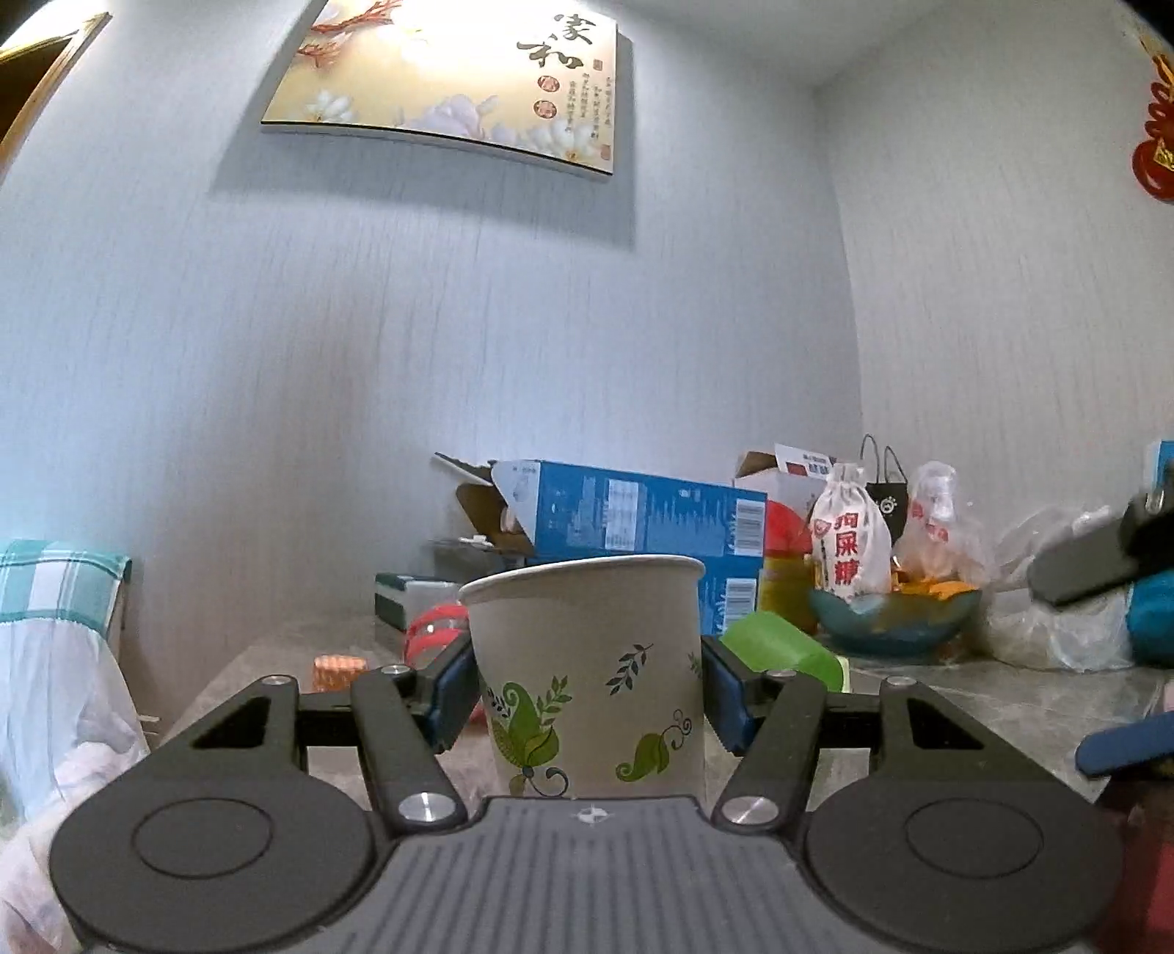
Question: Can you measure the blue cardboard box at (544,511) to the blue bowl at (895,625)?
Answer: 42.3 cm

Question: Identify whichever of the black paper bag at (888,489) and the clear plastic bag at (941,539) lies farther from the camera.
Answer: The black paper bag

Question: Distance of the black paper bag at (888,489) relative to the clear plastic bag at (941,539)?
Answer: 45.0 cm

